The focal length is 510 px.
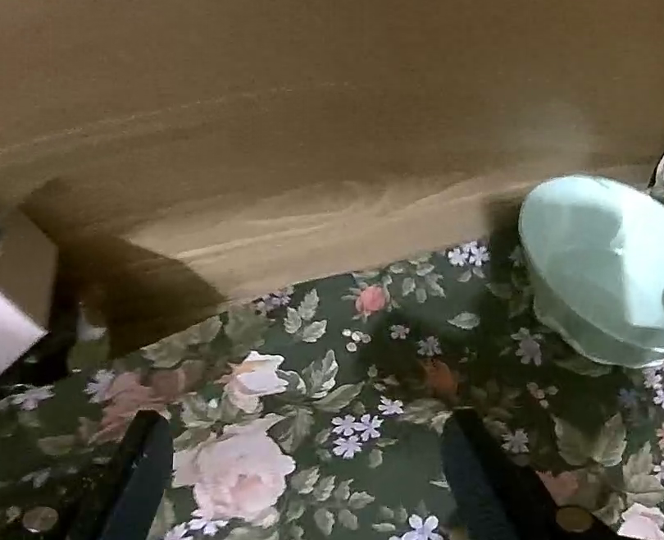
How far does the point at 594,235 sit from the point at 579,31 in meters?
0.15

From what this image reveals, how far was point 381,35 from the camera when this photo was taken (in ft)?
0.67

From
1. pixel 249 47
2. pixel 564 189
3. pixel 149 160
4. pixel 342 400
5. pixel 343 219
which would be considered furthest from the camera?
pixel 564 189

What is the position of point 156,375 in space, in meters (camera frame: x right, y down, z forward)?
(-0.076, 0.046, 0.208)

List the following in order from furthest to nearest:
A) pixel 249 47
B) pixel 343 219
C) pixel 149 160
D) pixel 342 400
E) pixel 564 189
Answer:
pixel 564 189
pixel 343 219
pixel 342 400
pixel 149 160
pixel 249 47

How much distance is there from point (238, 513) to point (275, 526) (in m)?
0.02

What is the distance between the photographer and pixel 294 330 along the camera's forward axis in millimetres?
276

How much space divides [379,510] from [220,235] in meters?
0.16

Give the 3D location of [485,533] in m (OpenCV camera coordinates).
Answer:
(0.029, 0.048, 0.081)

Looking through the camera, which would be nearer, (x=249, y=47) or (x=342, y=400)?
(x=249, y=47)

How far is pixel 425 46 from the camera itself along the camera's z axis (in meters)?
0.21

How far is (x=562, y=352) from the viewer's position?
27.2 centimetres

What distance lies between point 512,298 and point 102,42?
26.4 cm

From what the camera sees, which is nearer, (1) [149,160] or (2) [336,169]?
(1) [149,160]

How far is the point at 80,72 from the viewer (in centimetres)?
17.0

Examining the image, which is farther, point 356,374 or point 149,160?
point 356,374

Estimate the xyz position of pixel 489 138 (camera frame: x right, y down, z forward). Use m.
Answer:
(0.090, -0.075, 0.269)

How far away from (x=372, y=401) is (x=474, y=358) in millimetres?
65

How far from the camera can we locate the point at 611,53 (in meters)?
0.24

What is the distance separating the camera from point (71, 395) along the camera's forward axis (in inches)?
6.97

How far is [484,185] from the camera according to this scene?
0.976 ft

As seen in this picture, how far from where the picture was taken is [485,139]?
0.27m

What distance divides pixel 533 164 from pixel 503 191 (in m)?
0.03
